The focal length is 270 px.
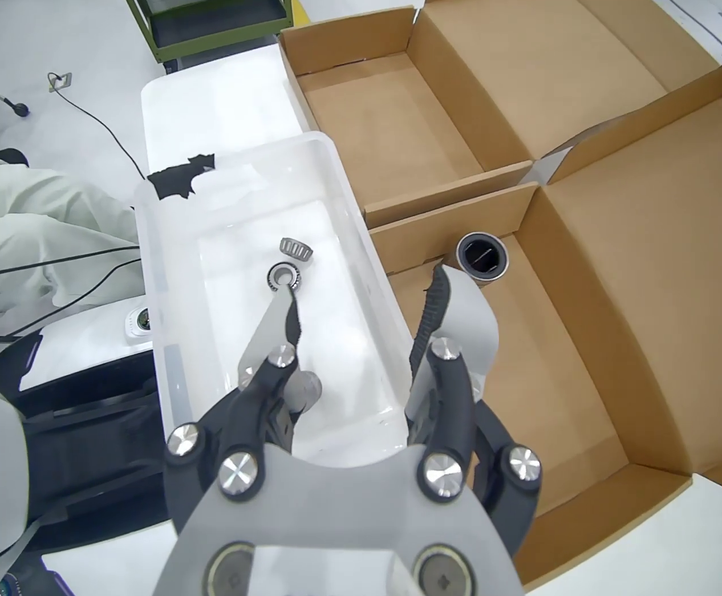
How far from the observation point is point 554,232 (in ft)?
0.931

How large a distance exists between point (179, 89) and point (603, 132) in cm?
56.6

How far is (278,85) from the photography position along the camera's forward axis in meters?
0.398

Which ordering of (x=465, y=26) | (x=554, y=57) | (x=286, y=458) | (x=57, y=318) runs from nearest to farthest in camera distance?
1. (x=286, y=458)
2. (x=554, y=57)
3. (x=465, y=26)
4. (x=57, y=318)

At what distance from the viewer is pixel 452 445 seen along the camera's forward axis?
0.211 ft

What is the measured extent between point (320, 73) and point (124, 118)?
129.0cm

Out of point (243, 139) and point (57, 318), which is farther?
point (57, 318)

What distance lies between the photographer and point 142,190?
0.236m

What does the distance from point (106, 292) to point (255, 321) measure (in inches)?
18.97

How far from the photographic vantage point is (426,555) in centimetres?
4.9

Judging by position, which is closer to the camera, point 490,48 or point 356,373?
point 356,373

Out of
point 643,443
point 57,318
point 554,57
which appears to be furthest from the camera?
point 57,318

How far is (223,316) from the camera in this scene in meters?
0.303

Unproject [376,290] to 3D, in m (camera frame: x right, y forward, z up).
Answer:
(0.013, 0.237, 0.007)

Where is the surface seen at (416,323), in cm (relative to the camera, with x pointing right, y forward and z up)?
(6.1, 30.7, -2.8)

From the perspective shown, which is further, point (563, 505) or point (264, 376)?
point (563, 505)

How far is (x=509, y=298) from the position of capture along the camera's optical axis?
317 mm

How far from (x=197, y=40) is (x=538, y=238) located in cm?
160.6

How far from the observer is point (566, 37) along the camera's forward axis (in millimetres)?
311

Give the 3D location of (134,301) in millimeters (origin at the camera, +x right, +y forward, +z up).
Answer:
(-485, 561, -9)

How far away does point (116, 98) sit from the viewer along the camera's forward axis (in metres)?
1.119

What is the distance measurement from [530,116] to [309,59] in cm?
32.1

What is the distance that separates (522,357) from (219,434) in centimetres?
31.4
